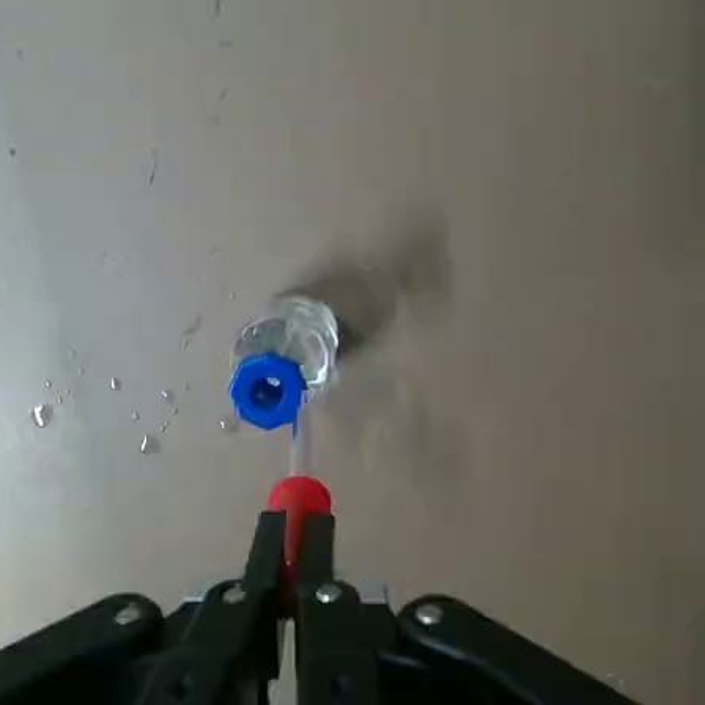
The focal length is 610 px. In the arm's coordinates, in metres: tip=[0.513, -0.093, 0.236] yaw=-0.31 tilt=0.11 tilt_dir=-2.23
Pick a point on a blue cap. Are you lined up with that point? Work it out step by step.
Blue cap: pixel (269, 386)
Where the gripper would land: (330, 358)
Error right in the image ≈ -0.028 m
Error up in the image ≈ -0.003 m
Image right, in the arm's axes = (cos(yaw), sin(yaw)) = (cos(-0.31), sin(-0.31)) = (0.952, -0.305)
Image up, in the arm's axes = (-sin(yaw), cos(yaw)) = (0.305, 0.952)
Move = error right · image right + error up · image up = -0.028 · (0.952, -0.305) + (-0.003) · (0.305, 0.952) = (-0.028, 0.006) m
New position = tip + move = (0.513, -0.093) + (-0.028, 0.006) = (0.485, -0.087) m
Length of the move = √((-0.028)² + 0.006²) = 0.029 m
Lined up (within 0.02 m)? 0.029 ≥ 0.02, so no
